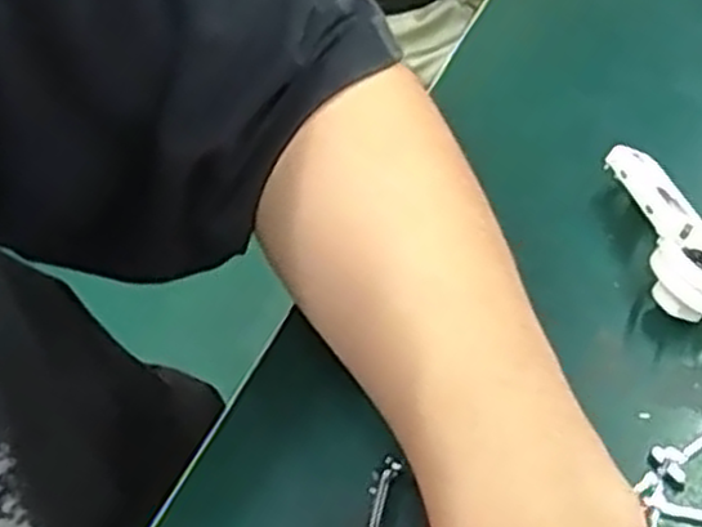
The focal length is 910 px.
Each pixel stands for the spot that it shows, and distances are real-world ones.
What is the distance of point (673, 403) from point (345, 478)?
122 mm

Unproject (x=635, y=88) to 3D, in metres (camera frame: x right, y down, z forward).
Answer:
(0.144, -0.089, 0.444)

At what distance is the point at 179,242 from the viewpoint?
0.366 metres

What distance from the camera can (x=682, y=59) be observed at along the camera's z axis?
1.479ft

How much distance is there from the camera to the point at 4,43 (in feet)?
0.884

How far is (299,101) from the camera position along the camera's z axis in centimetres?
32.1

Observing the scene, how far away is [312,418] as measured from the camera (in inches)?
13.41

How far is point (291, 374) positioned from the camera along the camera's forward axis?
348mm

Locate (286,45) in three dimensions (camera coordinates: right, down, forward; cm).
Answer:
(-2.0, -7.3, 31.1)

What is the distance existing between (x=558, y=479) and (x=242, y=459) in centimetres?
14.7

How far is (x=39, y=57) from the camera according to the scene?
278 millimetres

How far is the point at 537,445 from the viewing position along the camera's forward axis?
8.99 inches

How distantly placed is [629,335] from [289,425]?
0.442ft

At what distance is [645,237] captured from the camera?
0.372 meters

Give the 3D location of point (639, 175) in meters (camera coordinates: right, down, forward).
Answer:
(0.121, -0.037, 0.370)
